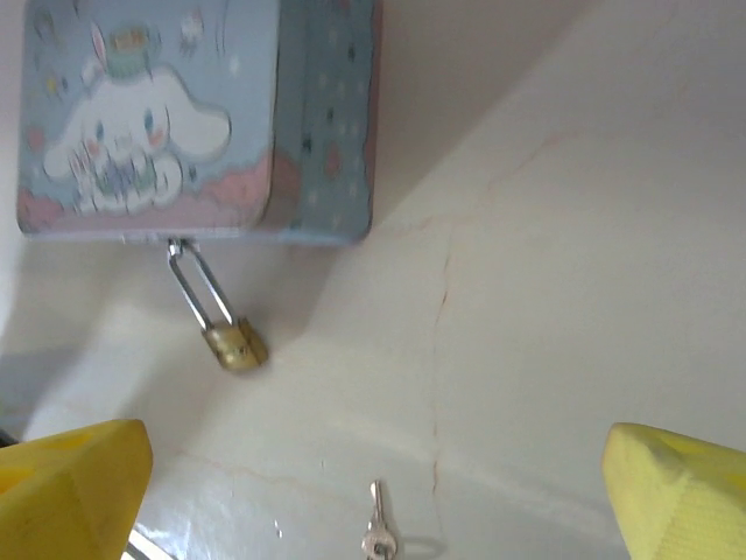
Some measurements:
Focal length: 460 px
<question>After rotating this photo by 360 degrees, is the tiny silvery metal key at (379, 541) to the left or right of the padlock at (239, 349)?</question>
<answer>right</answer>
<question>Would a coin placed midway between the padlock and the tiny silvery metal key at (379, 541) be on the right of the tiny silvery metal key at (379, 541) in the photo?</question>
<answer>no</answer>
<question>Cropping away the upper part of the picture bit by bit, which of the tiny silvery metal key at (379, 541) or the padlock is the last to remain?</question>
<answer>the tiny silvery metal key</answer>
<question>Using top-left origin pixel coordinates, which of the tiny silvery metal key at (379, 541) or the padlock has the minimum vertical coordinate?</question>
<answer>the padlock</answer>
